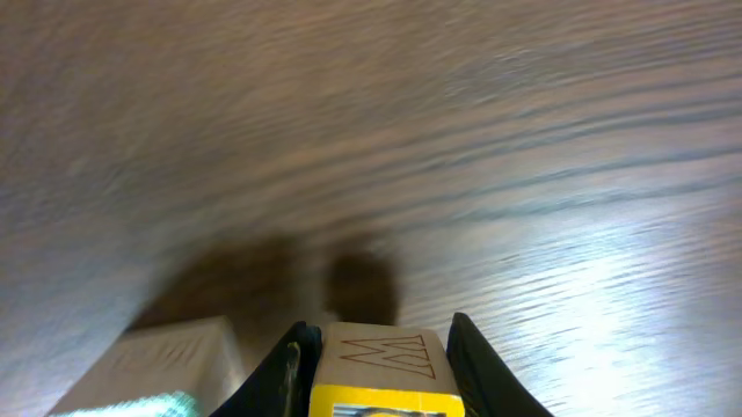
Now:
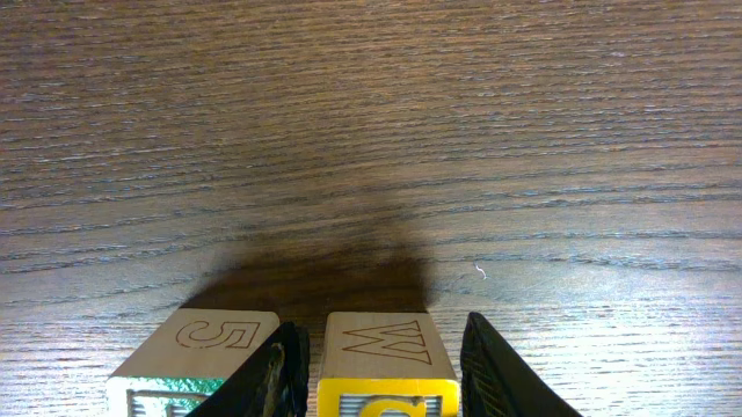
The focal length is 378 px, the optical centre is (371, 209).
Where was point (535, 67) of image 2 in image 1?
[379, 35]
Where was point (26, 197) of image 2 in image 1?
out of view
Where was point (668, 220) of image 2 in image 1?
[547, 163]
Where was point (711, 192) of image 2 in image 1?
[581, 128]
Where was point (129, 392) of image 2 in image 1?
out of view
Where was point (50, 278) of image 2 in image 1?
out of view
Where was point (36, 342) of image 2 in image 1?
out of view
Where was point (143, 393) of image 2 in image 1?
out of view
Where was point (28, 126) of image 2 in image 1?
out of view
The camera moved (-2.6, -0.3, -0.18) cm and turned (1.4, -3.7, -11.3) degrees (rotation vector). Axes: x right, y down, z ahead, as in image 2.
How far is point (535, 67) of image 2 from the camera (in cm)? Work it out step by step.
Same point in image 1: (379, 35)
Lens distortion: small
Corrected for the turn = (379, 35) rotated by (-1.4, 3.7, 11.3) degrees = (436, 52)
Shift in x = 436 - 535 = -99 px
Pixels from centre = 436 - 371 = 65 px
Depth = (focal length * move right - pixels from centre * move ahead) / shift = (378 * (-2.6) - 65 * (-0.18)) / (-99) = (-982.8 - (-11.7)) / (-99) = -971.1 / (-99) = 9.8 cm
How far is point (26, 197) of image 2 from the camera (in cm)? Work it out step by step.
Same point in image 1: out of view, so can't triangulate
Depth: about 10.0 cm
